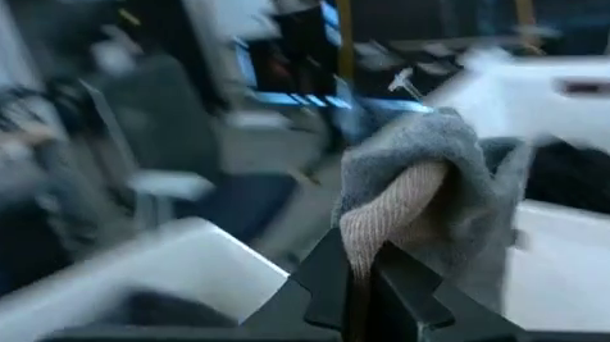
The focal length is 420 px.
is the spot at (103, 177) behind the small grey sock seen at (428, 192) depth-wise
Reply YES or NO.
YES
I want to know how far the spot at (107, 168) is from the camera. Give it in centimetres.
302.8 centimetres
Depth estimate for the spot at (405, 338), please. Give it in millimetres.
63 millimetres
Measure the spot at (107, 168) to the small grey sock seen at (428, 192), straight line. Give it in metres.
3.283 metres
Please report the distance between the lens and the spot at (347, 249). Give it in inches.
3.5 inches
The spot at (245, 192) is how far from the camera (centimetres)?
175.2 centimetres
